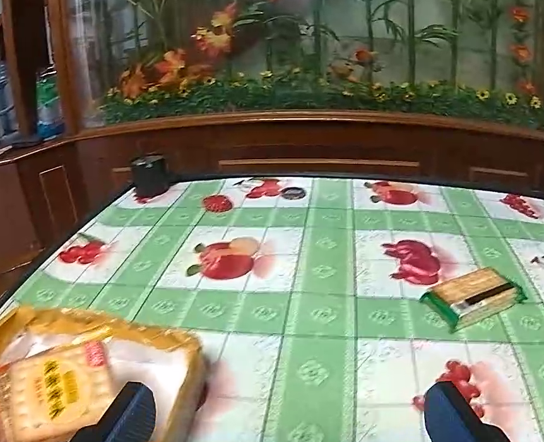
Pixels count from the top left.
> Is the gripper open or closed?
Open, with the fingers wide apart.
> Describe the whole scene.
A table is covered with a green and white checked cloth printed with fruit, and a few things sit on it, including packaged crackers, a gold-edged container and a small black object. Behind it is curved wooden paneling with a display of bamboo, green leaves and orange and yellow flowers above. Two dark gripper fingers show at the bottom edge.
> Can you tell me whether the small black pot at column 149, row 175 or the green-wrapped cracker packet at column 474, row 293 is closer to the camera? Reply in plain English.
I'd say the green-wrapped cracker packet.
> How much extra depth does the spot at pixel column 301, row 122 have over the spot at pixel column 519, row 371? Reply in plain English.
The gap is 967 millimeters.
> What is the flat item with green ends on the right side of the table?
It looks like a packet of crackers or biscuits in a clear wrapper with green ends.
